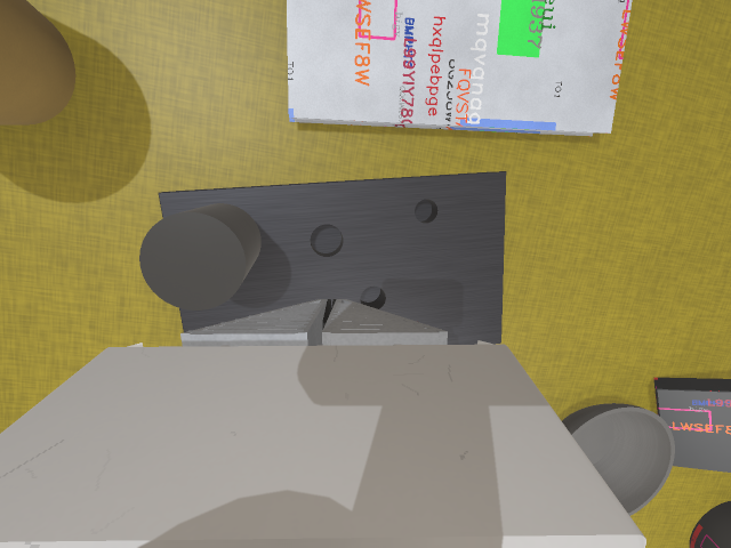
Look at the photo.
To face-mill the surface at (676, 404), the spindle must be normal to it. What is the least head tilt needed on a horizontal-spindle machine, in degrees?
53°

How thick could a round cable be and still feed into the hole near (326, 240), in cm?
1.9 cm

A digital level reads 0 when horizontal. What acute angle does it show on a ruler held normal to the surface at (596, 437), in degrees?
90°

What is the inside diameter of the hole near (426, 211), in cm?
1.4 cm

